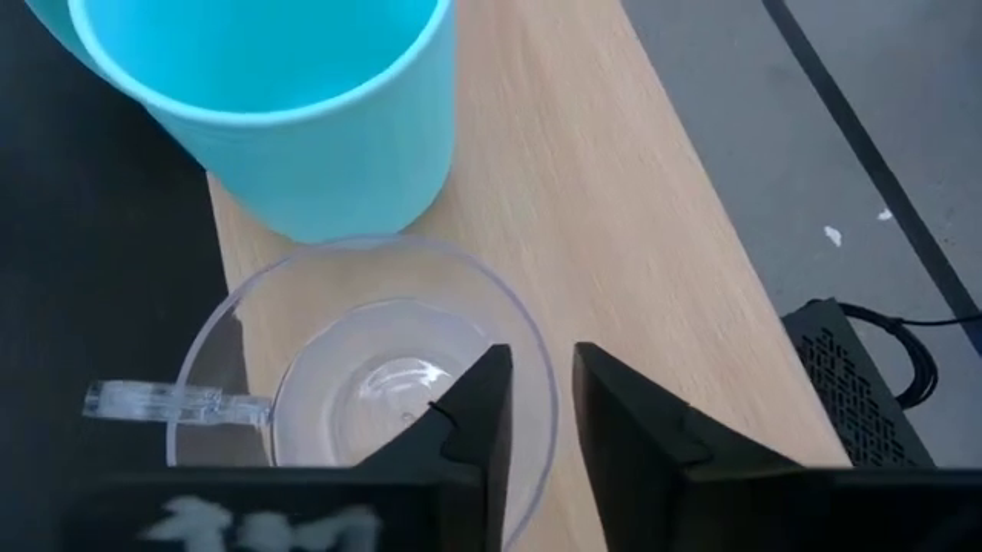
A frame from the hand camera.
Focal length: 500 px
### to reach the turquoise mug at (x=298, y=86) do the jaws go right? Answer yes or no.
No

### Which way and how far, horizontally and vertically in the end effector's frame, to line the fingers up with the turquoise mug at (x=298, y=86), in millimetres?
Move 83 mm left and 58 mm up.

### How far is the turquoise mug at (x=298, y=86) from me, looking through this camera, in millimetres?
Somewhere near 183 mm.

